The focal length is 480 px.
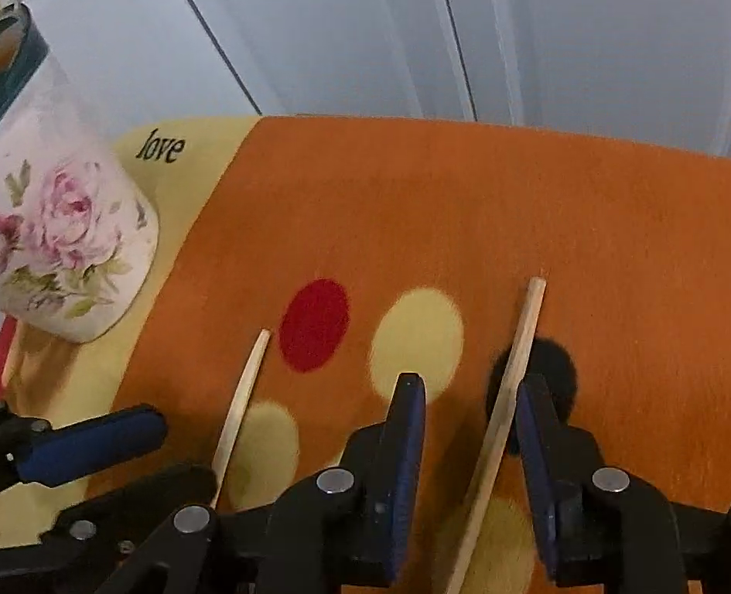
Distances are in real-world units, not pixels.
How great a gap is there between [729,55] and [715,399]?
0.479 meters

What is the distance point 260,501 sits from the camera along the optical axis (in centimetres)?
15.0

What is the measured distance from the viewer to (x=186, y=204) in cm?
23.8

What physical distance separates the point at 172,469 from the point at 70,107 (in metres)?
0.153

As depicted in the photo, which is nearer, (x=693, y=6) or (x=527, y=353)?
(x=527, y=353)

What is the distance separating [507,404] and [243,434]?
0.305ft

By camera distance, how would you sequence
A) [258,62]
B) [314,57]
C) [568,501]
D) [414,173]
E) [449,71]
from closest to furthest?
1. [568,501]
2. [414,173]
3. [449,71]
4. [314,57]
5. [258,62]

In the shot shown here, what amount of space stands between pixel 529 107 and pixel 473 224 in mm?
518

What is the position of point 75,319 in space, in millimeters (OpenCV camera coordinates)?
(-144, 13, 203)

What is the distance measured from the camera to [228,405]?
0.563ft

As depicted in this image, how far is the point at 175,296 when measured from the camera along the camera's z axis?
20.9 centimetres

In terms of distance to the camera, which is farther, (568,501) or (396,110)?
(396,110)

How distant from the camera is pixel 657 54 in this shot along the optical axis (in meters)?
0.410

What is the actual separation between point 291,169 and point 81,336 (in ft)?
0.457

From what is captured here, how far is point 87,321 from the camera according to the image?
20.8 cm

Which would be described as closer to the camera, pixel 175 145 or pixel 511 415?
pixel 511 415

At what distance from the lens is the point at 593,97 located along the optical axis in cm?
51.8

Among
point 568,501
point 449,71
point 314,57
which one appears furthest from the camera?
point 314,57

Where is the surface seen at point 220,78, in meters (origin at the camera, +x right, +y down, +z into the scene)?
(-0.281, -0.388, 0.783)

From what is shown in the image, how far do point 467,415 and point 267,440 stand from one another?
7.0 centimetres

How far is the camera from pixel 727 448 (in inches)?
4.00

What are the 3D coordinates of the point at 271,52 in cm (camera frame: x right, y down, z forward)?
(-17.2, -39.8, 71.0)

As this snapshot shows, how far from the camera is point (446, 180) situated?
18.1 centimetres
